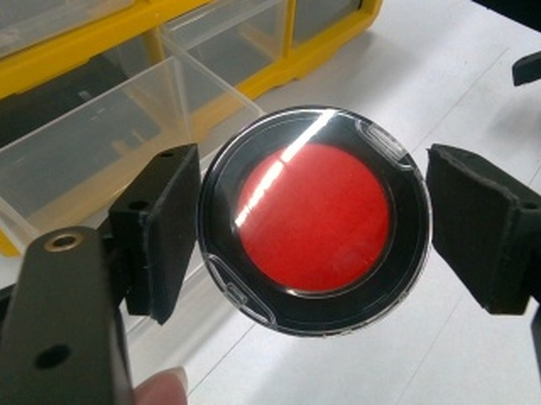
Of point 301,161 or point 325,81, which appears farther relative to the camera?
point 325,81

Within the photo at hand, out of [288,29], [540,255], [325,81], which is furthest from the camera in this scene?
[325,81]

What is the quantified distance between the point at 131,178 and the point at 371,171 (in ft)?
0.672

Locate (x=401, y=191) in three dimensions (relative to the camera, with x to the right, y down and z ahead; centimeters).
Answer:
(3.2, -0.3, 8.8)

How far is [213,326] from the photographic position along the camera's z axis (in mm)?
228

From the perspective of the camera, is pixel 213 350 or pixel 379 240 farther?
pixel 213 350

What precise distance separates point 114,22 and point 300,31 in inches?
7.15

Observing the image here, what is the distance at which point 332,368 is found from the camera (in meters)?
0.218

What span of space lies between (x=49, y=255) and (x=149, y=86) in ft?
0.515

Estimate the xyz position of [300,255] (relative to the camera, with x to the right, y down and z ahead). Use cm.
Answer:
(0.7, 1.2, 8.6)

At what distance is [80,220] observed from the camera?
0.806ft

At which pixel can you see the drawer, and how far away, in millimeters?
(100,159), 220 millimeters

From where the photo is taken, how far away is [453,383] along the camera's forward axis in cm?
21.6

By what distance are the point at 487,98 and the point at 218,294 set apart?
12.70 inches

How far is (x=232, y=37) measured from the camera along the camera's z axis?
10.51 inches

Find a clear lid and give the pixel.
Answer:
[315,218]

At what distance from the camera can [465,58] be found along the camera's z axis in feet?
1.276

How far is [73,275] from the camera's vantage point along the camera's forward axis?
64 millimetres

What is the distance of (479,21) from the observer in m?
0.428
